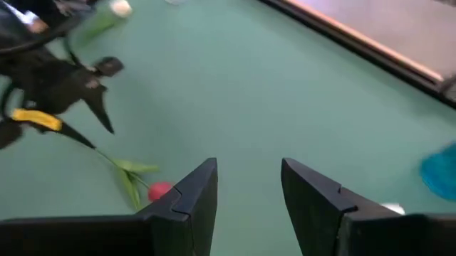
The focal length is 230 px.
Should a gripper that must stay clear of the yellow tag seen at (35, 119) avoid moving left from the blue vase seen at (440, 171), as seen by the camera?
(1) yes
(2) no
1

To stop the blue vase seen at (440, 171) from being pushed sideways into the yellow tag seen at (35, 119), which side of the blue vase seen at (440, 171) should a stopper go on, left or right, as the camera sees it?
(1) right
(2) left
2

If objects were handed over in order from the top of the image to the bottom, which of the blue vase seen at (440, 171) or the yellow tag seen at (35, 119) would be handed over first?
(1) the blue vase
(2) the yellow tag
2

